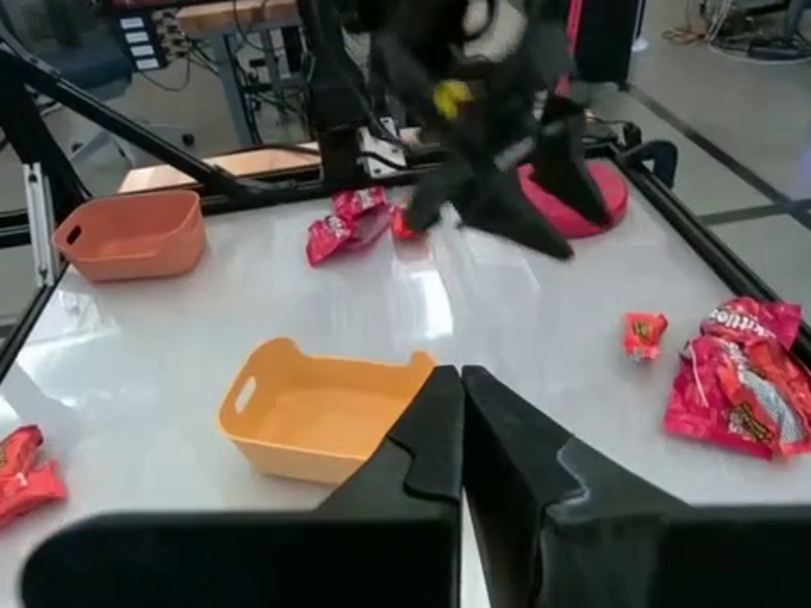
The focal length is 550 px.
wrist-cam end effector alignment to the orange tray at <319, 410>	8.7 cm to the left; 18.8 cm down
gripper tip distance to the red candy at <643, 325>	41.7 cm
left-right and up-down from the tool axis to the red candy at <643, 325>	19.2 cm to the right; 12.9 cm down
